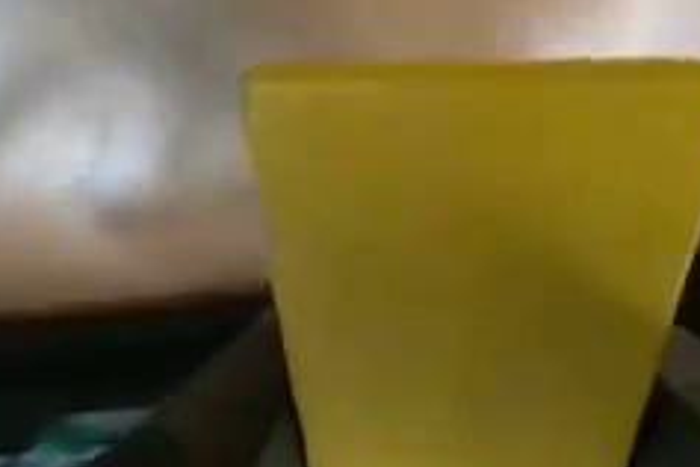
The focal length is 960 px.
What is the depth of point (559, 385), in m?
0.080
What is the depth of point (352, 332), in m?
0.076
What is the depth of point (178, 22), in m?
0.083
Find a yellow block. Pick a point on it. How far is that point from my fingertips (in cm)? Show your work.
Where the fingertips would meet: at (465, 337), depth ≈ 10.9 cm
Yellow block: at (482, 187), depth ≈ 6.5 cm
Forward = object depth − fingertip depth = 6.5 − 10.9 = -4.4 cm
Right of the fingertips ≈ -0.3 cm
Down from the fingertips ≈ -1.8 cm
Straight-line distance = √(forward² + right² + down²) = √((-4.4)² + (-0.3)² + (-1.8)²) = 4.8 cm
